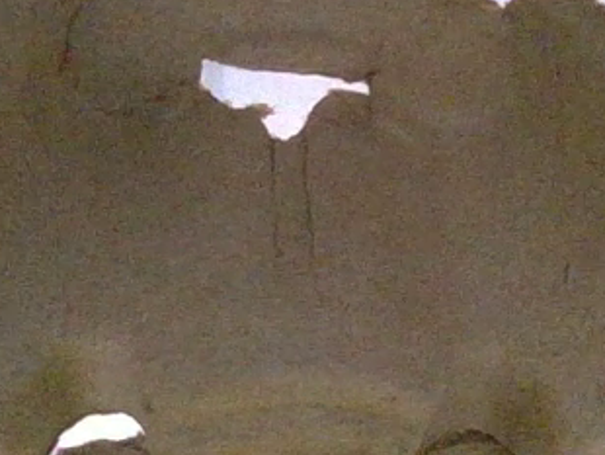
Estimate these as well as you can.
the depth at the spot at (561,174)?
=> The camera is 0.094 meters from the spot at (561,174).
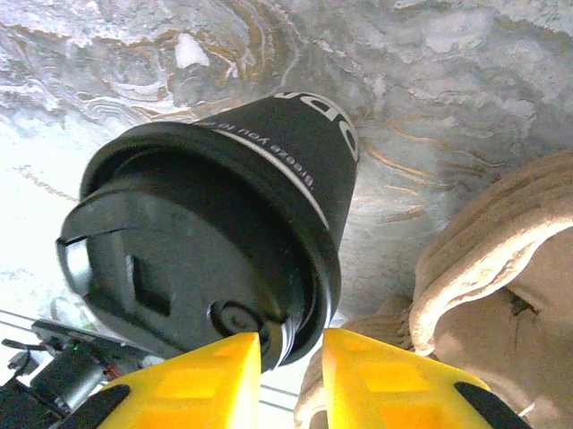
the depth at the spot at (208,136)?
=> The camera is 0.088 meters from the spot at (208,136).
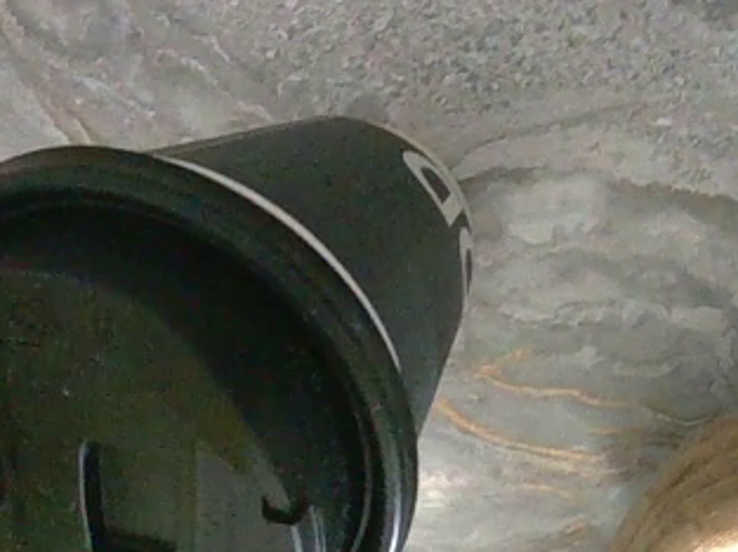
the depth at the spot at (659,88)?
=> The camera is 0.205 meters from the spot at (659,88).
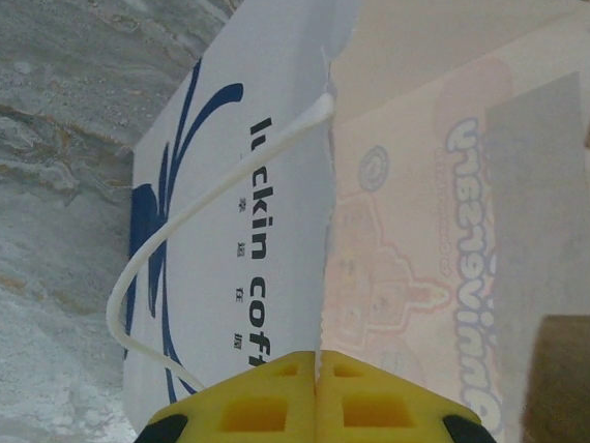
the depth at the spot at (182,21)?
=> The camera is 0.396 meters from the spot at (182,21).
